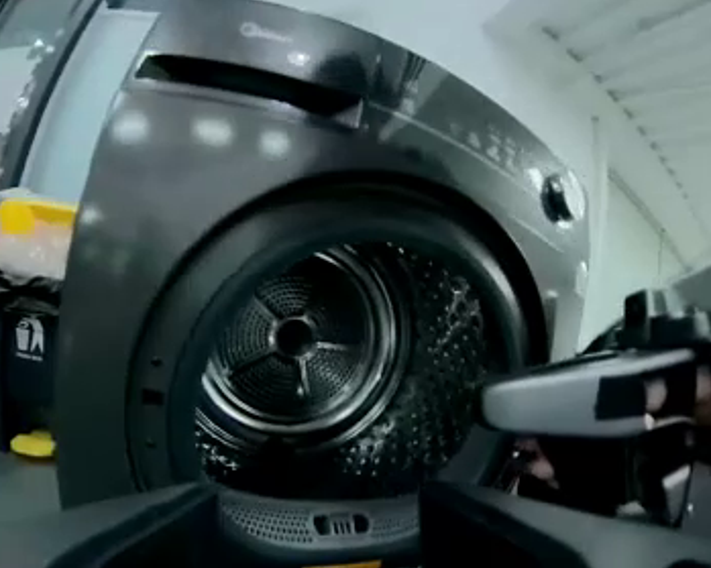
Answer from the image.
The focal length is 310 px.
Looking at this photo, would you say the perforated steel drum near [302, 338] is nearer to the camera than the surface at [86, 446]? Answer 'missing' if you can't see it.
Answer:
No.
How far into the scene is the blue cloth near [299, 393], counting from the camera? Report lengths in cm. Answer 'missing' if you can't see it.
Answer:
missing
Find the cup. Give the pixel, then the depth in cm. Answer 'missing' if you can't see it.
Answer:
missing
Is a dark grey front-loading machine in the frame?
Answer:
Yes.
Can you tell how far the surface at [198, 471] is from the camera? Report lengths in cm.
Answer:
21.6 centimeters.
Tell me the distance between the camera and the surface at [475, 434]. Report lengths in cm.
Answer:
40.8 centimeters.
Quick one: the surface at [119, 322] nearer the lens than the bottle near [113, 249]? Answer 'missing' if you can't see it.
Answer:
missing
